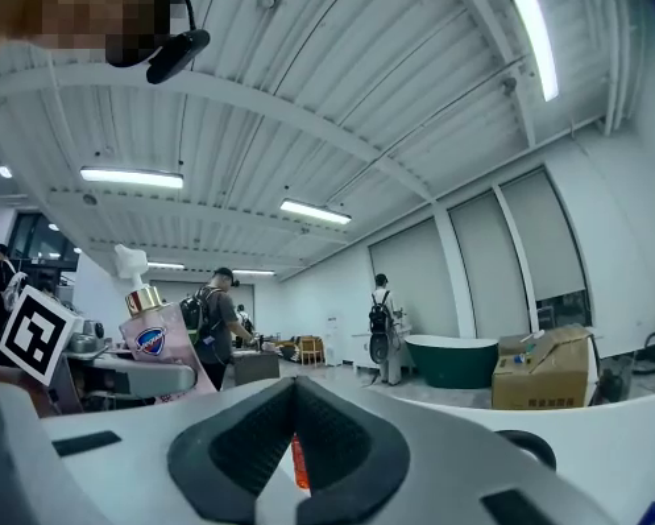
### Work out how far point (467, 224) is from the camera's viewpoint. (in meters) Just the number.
3.011

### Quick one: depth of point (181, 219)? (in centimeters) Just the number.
300.3

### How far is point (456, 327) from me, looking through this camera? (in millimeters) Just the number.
2940

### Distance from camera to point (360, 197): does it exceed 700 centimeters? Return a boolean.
false

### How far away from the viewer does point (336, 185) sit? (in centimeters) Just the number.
297.1

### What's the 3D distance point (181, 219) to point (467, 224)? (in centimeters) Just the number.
491.5

